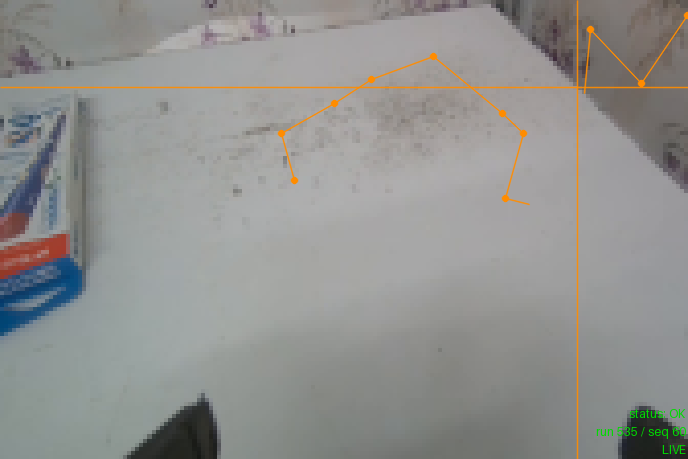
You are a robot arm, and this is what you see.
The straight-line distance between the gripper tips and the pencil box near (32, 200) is 0.30 m.
